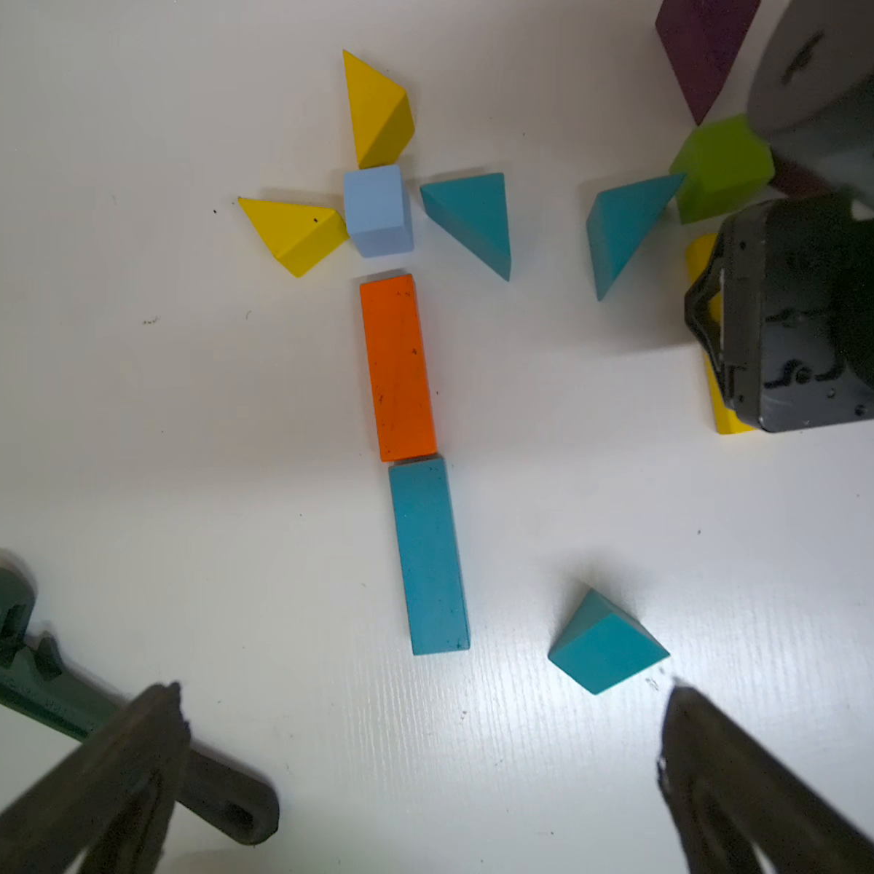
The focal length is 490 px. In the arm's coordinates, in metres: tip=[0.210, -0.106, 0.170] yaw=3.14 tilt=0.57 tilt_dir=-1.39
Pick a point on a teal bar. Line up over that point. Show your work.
Teal bar: at (427, 557)
Going straight down, the gripper lands at: (456, 572)
Offset right in the image: about -0.014 m
Offset up in the image: about 0.006 m
Image right, in the arm's axes = (cos(yaw), sin(yaw)) = (cos(3.14), sin(3.14)) = (-1.000, 0.002)
Image up, in the arm's axes = (-sin(yaw), cos(yaw)) = (-0.002, -1.000)
Move = offset right * image right + offset up * image up = -0.014 * (-1.000, 0.002) + 0.006 * (-0.002, -1.000) = (0.014, -0.006) m
New position = tip + move = (0.210, -0.106) + (0.014, -0.006) = (0.224, -0.112) m
Length of the move = sqrt(0.014^2 + (-0.006)^2) = 0.015 m
Lined up to begin with (within 0.02 m)? 0.015 < 0.02, so yes
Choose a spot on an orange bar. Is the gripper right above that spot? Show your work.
Orange bar: at (398, 366)
Going straight down, the gripper lands at: (456, 572)
Offset right in the image: about -0.028 m
Offset up in the image: about 0.097 m
Image right, in the arm's axes = (cos(yaw), sin(yaw)) = (cos(3.14), sin(3.14)) = (-1.000, 0.002)
Image up, in the arm's axes = (-sin(yaw), cos(yaw)) = (-0.002, -1.000)
Move = offset right * image right + offset up * image up = -0.028 * (-1.000, 0.002) + 0.097 * (-0.002, -1.000) = (0.028, -0.097) m
New position = tip + move = (0.210, -0.106) + (0.028, -0.097) = (0.238, -0.203) m
Length of the move = sqrt(0.028^2 + (-0.097)^2) = 0.101 m
Lined up (within 0.02 m)? 0.101 >= 0.02, so no
